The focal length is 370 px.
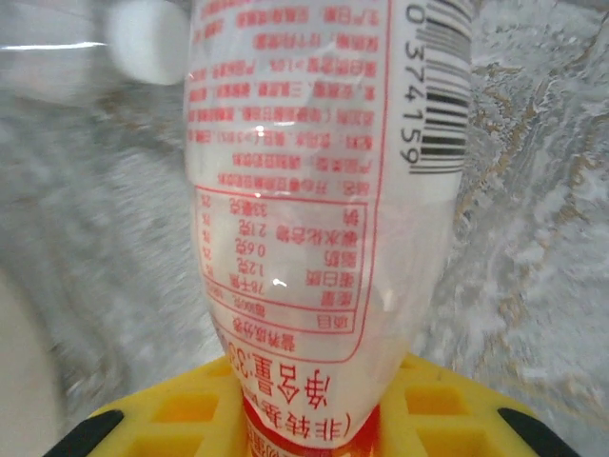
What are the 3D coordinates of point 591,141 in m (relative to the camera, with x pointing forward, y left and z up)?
(0.149, -0.116, 0.036)

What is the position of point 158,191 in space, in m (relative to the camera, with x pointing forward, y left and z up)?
(0.192, 0.076, 0.019)

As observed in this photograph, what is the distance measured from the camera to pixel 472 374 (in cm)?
16.1

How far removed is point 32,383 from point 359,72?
0.786 feet

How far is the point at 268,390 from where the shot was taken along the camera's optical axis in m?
0.062

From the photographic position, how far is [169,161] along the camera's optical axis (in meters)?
0.190

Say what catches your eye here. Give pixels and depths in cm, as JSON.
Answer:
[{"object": "bottle", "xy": [314, 189], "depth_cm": 5.4}]

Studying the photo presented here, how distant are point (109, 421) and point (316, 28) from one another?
0.069 metres

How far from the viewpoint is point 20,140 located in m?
0.210

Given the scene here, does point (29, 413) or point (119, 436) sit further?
point (29, 413)

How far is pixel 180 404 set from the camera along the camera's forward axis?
71mm

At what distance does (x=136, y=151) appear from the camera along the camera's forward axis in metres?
0.194

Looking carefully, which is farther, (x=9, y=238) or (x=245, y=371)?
(x=9, y=238)

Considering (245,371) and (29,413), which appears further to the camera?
(29,413)

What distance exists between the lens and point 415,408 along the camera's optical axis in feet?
0.231

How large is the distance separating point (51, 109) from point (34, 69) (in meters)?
0.051

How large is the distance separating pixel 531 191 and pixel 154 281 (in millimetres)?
183

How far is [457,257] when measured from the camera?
16.1 centimetres
